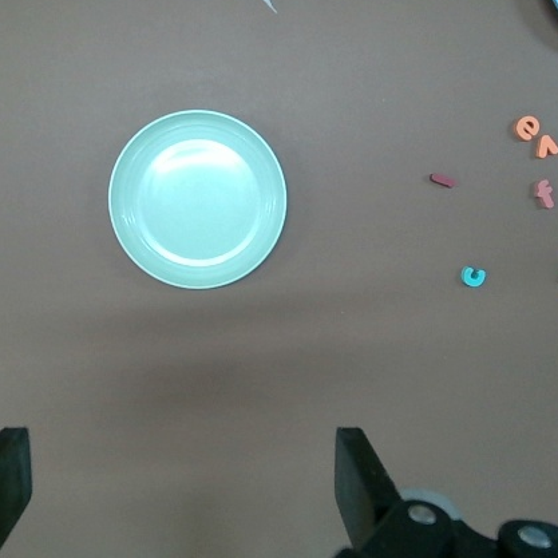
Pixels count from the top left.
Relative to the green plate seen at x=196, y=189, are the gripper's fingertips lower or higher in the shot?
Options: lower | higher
lower
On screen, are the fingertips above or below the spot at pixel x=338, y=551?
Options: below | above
above
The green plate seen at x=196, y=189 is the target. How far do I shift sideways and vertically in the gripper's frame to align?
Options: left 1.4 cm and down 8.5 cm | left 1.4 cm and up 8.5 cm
left 1.4 cm and up 8.5 cm
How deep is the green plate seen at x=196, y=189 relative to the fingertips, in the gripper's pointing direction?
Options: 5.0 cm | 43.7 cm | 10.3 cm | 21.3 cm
43.7 cm
